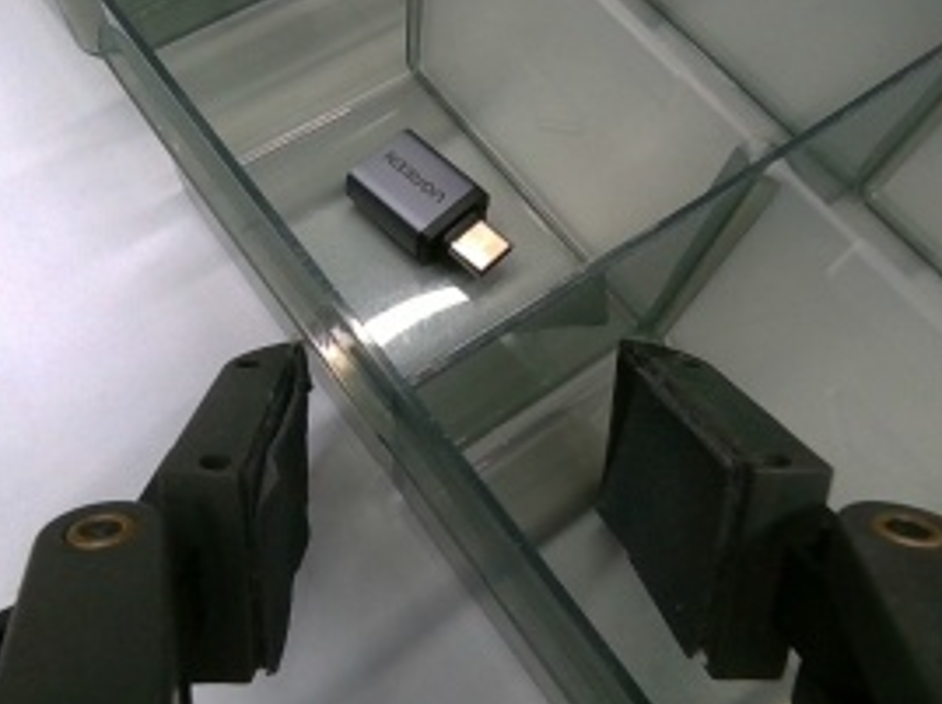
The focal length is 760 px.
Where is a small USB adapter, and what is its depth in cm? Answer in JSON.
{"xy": [411, 187], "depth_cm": 11.8}
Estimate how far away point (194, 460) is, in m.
0.07
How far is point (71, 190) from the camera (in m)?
0.13
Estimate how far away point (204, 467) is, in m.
0.07
